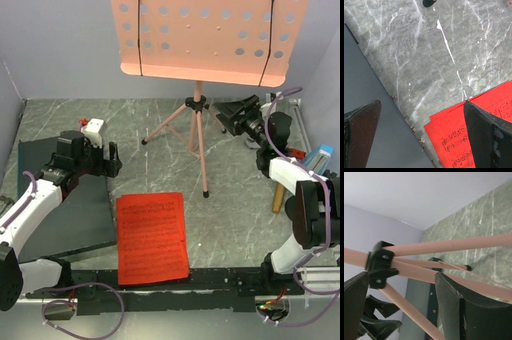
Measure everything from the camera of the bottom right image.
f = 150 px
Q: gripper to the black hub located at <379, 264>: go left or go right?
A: Pretty sure it's left.
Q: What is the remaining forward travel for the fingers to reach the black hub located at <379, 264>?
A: The black hub located at <379, 264> is 1.0in ahead.
